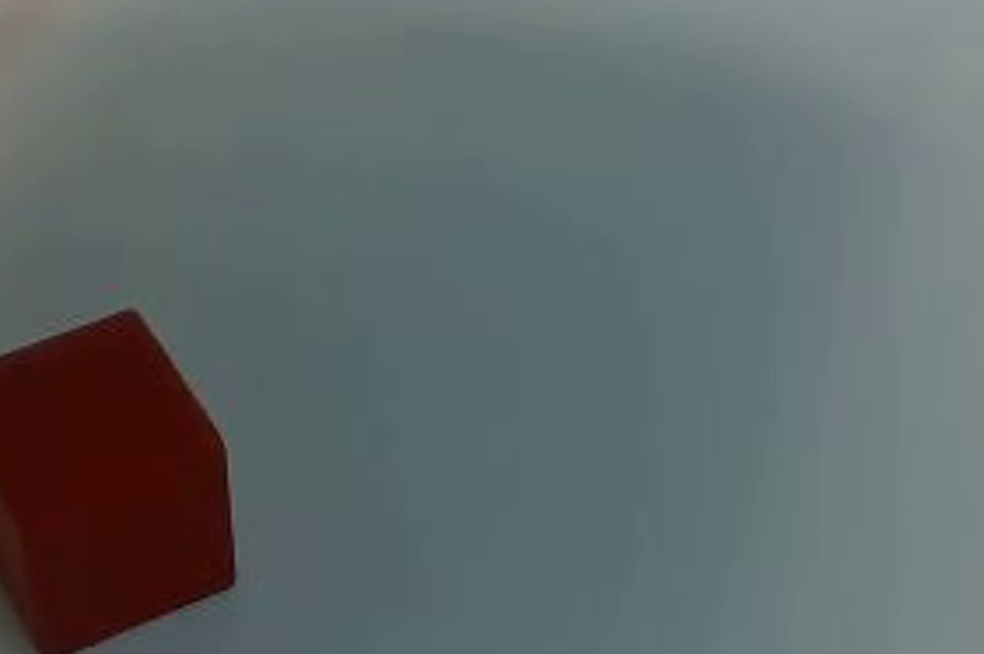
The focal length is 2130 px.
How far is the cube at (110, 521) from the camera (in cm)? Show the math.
Actual size ≈ 6.9 cm
Endpoints: (37, 345), (151, 620)
Size in the image = √((151 - 37)² + (620 - 345)²) = 298 px
Depth = focal length × actual size / size in the image = 2130 × 6.9 / 298 = 49.3 cm
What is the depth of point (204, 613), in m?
0.500
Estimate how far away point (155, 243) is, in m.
0.587
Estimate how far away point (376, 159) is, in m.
0.611
